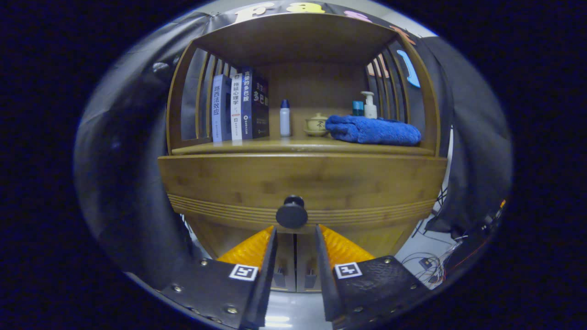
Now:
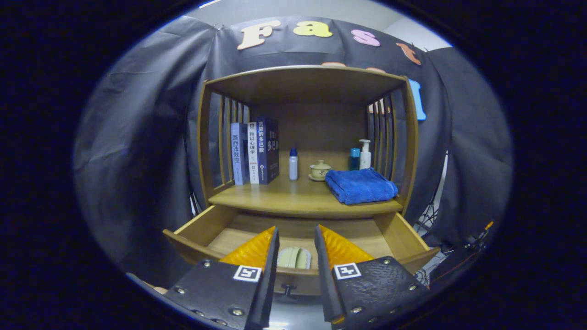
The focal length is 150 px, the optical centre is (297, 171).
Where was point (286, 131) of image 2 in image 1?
[277, 89]
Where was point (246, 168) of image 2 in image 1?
[227, 123]
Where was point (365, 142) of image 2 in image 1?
[368, 94]
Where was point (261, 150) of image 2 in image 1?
[246, 99]
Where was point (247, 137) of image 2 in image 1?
[230, 89]
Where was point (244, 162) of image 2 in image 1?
[225, 116]
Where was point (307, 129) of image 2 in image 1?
[301, 85]
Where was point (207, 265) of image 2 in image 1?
on the gripper
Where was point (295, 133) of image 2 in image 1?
[286, 90]
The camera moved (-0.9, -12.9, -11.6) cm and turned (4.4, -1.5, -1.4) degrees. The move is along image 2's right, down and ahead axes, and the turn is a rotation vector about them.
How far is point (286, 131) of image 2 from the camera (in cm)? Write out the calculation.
Match in image 1: (277, 89)
Lens distortion: too large to triangulate
Depth: about 65.5 cm
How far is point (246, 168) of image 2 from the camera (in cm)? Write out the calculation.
Match in image 1: (227, 123)
Lens distortion: too large to triangulate
Depth: about 54.1 cm
